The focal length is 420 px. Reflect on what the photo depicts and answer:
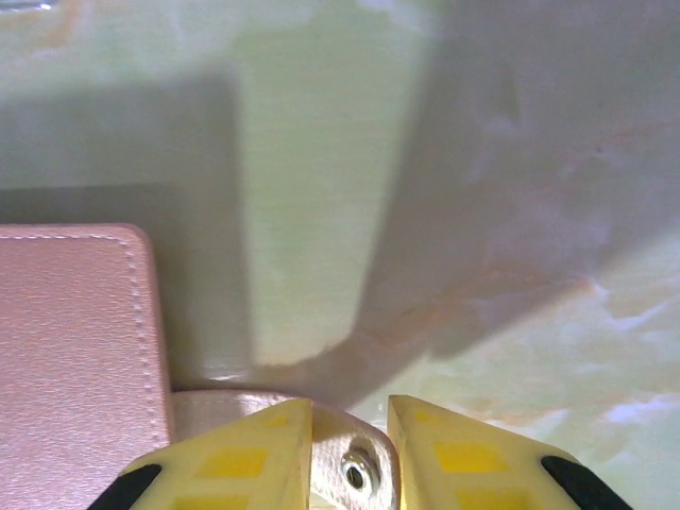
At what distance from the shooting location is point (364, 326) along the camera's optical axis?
96 millimetres

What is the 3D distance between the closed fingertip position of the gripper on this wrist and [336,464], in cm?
1.3

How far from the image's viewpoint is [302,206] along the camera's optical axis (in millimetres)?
90

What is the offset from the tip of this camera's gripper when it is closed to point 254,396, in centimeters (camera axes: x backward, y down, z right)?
(-0.7, -0.2, -2.3)

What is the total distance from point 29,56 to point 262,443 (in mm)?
90

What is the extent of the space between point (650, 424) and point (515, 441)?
0.188 feet

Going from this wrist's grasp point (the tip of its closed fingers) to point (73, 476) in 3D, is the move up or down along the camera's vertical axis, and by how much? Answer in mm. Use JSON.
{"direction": "down", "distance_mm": 20}

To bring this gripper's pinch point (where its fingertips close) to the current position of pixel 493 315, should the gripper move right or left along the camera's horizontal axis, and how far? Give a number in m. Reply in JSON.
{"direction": "right", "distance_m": 0.033}

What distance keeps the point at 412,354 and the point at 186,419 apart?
0.058 m

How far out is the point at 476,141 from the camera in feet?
0.282

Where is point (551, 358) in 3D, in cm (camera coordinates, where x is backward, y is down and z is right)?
(-9.7, 2.4, 4.9)

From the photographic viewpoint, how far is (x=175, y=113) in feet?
0.282

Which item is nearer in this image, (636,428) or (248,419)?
(248,419)

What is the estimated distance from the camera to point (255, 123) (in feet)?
0.282

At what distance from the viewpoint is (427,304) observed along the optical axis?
9.4 centimetres

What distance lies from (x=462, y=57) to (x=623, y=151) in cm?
3.9

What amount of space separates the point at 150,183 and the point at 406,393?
0.249ft

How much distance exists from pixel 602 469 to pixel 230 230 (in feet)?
0.358

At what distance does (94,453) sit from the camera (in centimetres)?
10.2

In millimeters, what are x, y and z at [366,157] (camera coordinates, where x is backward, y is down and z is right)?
(-87, -21, 5)

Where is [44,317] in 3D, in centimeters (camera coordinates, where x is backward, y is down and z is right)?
(-9.4, 1.4, -6.9)

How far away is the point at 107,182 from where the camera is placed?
0.090m

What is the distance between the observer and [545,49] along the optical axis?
3.21 inches
